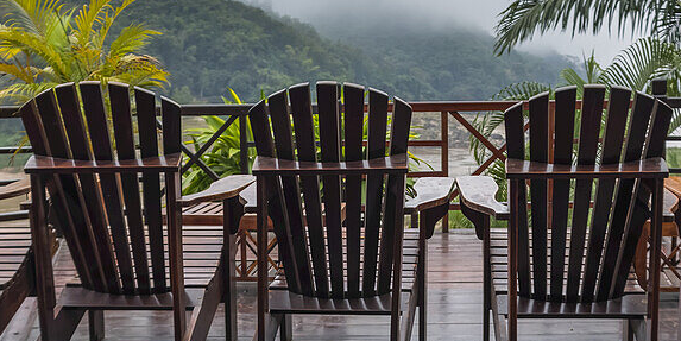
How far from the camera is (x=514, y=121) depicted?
2.35 metres

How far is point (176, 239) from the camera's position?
104 inches

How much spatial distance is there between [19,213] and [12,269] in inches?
97.4

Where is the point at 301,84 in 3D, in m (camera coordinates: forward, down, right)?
(2.46, -0.28, -0.13)

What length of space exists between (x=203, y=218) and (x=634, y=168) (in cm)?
210

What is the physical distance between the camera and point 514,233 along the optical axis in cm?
237

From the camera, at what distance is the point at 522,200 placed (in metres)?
2.37

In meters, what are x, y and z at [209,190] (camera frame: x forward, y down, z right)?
(2.72, 0.07, -0.47)

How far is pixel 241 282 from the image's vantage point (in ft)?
13.3

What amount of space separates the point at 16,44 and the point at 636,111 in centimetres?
502

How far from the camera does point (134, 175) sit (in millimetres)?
2621

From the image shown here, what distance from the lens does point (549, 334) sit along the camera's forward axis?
3153 mm

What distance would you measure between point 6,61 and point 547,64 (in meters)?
14.0

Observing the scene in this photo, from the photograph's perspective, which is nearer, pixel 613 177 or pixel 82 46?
pixel 613 177

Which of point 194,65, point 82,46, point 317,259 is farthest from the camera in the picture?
point 194,65

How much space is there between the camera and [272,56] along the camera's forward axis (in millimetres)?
18443

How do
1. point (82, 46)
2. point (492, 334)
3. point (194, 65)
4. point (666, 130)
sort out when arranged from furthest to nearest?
point (194, 65) > point (82, 46) > point (492, 334) > point (666, 130)

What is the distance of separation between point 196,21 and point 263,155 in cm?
1608

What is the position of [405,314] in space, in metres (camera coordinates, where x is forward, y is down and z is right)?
(2.76, 0.54, 0.25)

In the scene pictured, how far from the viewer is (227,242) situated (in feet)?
9.14

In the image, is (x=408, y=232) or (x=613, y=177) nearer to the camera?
(x=613, y=177)

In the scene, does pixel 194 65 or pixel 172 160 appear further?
pixel 194 65

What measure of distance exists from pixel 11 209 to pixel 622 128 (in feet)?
15.4
